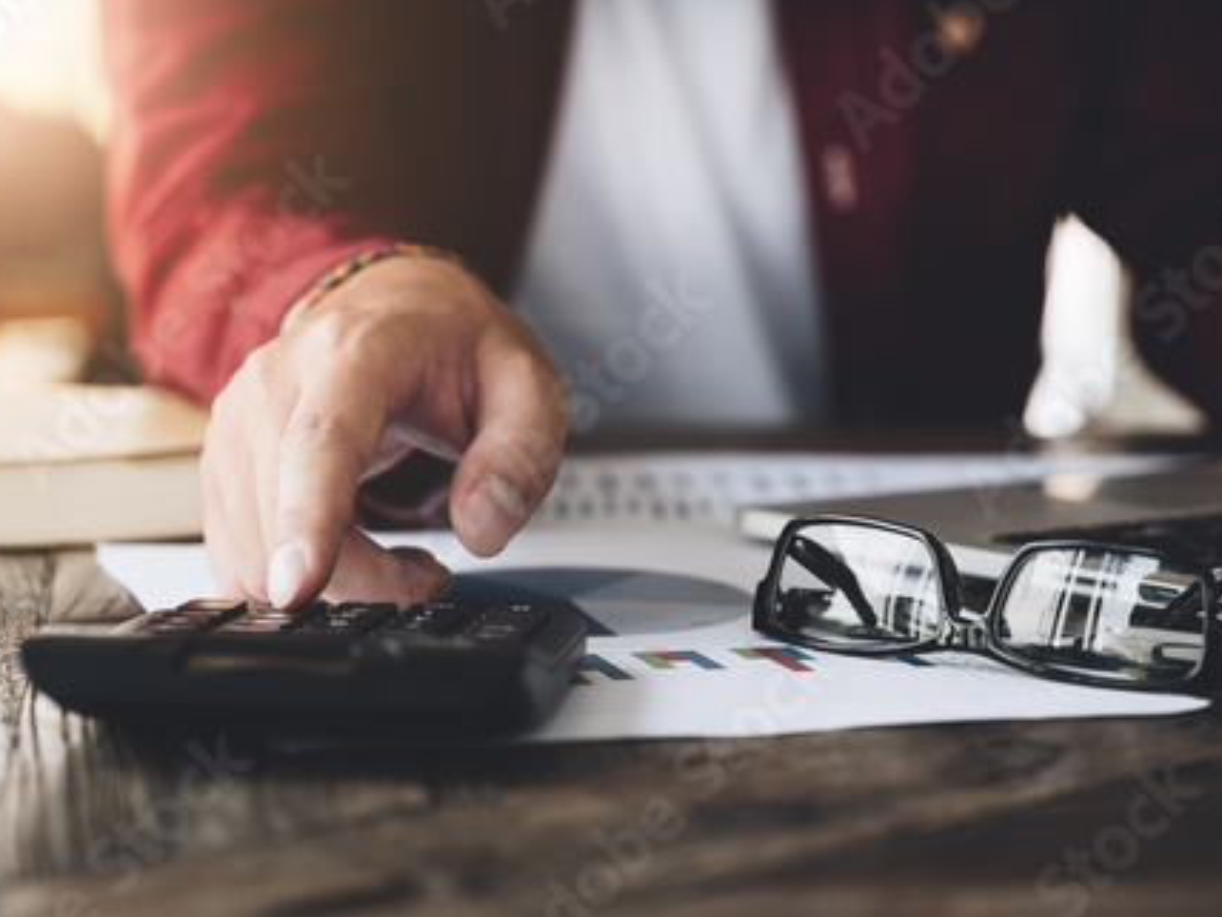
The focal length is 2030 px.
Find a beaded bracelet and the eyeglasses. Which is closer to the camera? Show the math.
Beaded bracelet: at (361, 264), depth ≈ 68.8 cm
Eyeglasses: at (1020, 618), depth ≈ 52.8 cm
Compare the depths: 52.8 < 68.8
Closer: eyeglasses
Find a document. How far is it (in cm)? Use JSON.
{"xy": [706, 601], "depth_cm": 61.0}
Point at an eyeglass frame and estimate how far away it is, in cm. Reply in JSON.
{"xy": [980, 624], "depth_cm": 53.0}
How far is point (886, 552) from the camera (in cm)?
55.8
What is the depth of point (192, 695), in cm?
44.3
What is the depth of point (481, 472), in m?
0.57
